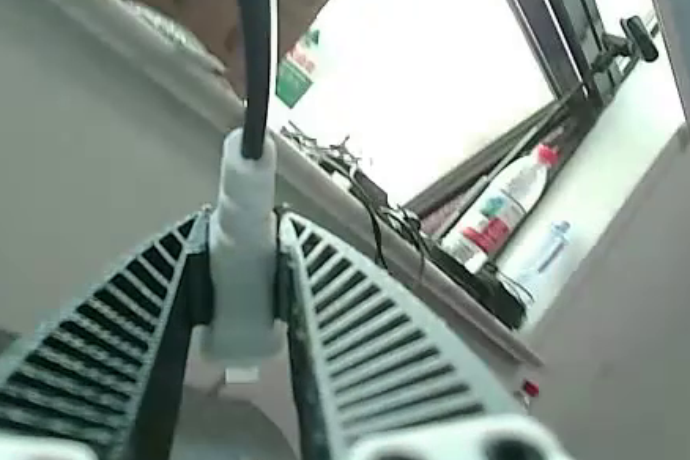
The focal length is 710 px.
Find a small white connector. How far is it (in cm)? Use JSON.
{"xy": [241, 336], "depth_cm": 13.0}
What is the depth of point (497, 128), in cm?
137.4
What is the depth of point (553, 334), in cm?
125.5
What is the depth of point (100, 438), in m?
0.081
